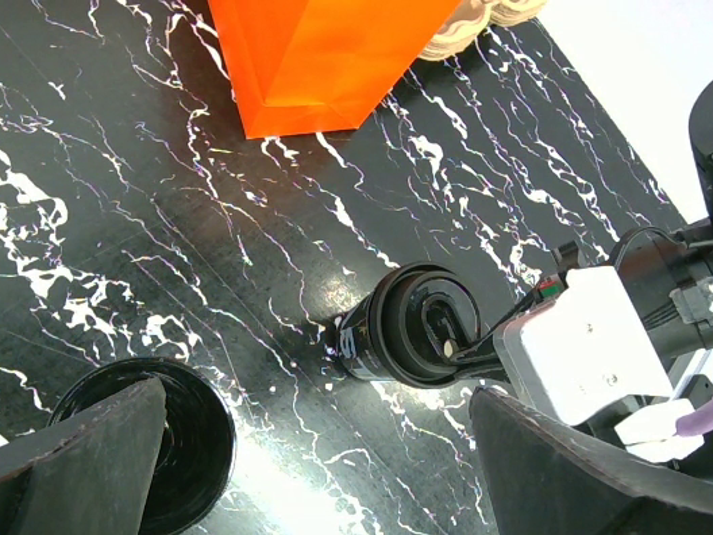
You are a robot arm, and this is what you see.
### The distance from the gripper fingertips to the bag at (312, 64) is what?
About 29.8 cm.

